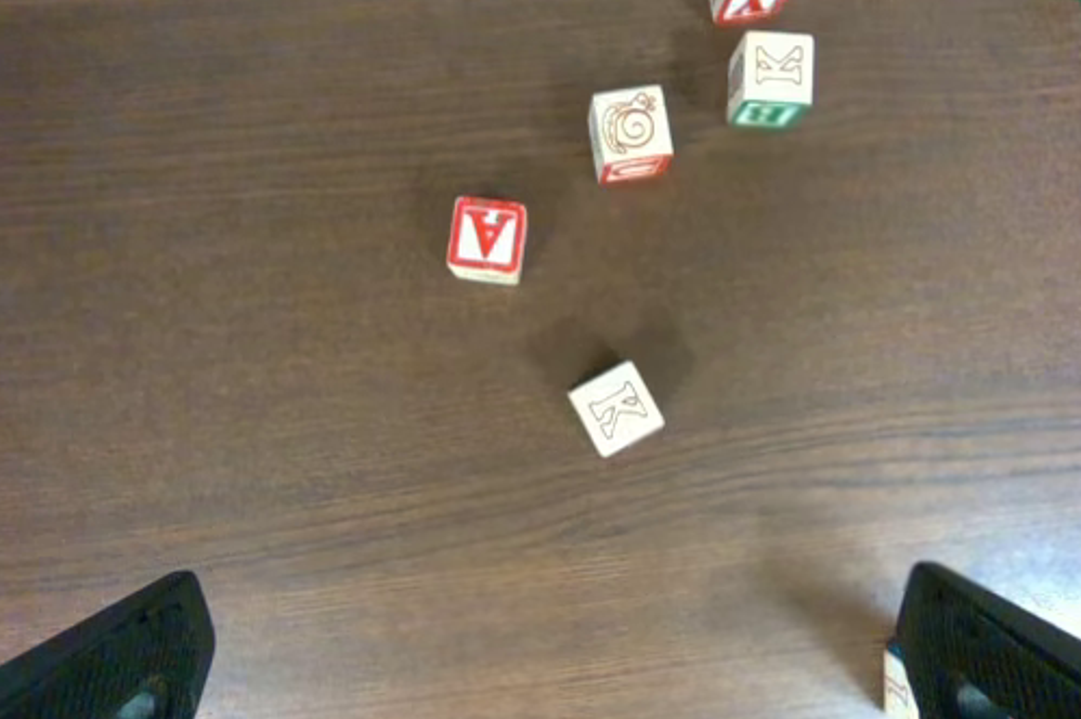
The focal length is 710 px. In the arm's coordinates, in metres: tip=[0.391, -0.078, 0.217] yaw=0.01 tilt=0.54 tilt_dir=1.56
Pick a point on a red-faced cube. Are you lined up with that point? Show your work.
Red-faced cube: at (486, 241)
Spot straight below the gripper: (549, 475)
Gap right in the image ≈ -0.028 m
Gap up in the image ≈ 0.099 m
Image right, in the arm's axes = (cos(yaw), sin(yaw)) = (cos(0.01), sin(0.01)) = (1.000, 0.010)
Image up, in the arm's axes = (-sin(yaw), cos(yaw)) = (-0.010, 1.000)
Move = gap right · image right + gap up · image up = -0.028 · (1.000, 0.010) + 0.099 · (-0.010, 1.000) = (-0.029, 0.099) m
Target = tip + move = (0.391, -0.078) + (-0.029, 0.099) = (0.362, 0.021) m
Length of the move = √((-0.029)² + 0.099²) = 0.103 m
Lined up (within 0.02 m)? 0.103 ≥ 0.02, so no
